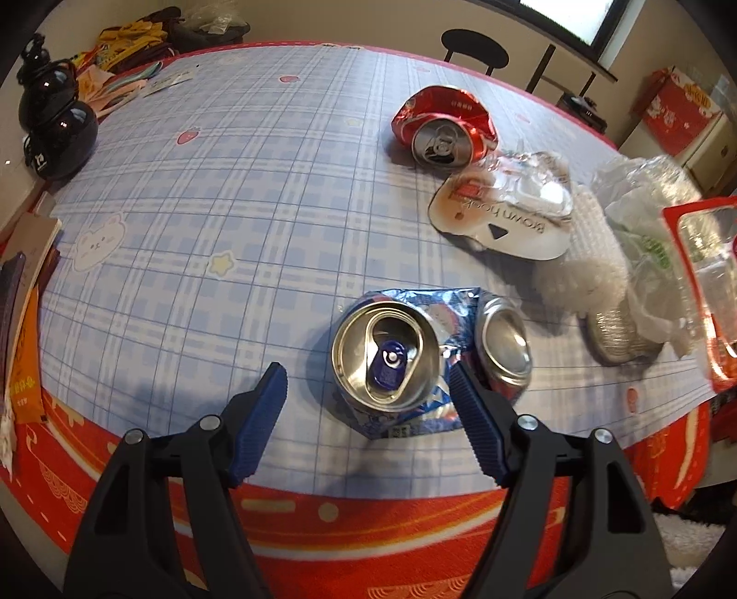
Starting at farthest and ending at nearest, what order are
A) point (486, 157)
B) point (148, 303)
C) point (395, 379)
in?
point (486, 157)
point (148, 303)
point (395, 379)

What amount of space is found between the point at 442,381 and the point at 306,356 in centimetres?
7.6

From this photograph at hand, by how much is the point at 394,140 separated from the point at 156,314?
0.25m

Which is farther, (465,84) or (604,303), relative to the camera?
(465,84)

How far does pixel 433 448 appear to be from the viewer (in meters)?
0.14

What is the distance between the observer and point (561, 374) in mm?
167

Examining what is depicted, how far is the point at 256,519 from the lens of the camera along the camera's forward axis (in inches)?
4.20

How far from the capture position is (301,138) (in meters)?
0.23

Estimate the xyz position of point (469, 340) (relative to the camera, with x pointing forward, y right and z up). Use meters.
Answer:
(0.156, 0.058, -0.026)

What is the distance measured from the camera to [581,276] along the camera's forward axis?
144 millimetres

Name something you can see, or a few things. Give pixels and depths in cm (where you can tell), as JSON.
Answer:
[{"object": "white blister card", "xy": [502, 217], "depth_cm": 18.8}, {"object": "foil cup", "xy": [617, 337]}, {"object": "crushed red can", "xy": [442, 125], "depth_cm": 18.8}, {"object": "crushed blue can", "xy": [387, 355], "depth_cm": 12.6}, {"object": "black gourd-shaped bottle", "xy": [55, 120]}]

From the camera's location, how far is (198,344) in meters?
0.14

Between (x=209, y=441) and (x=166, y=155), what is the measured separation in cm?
27.4

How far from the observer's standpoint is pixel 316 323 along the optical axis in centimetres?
15.8

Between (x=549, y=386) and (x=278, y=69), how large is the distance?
48.4 centimetres

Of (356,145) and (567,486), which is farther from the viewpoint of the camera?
(356,145)

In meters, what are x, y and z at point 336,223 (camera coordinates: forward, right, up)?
(0.190, -0.022, 0.050)

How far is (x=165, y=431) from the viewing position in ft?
0.38
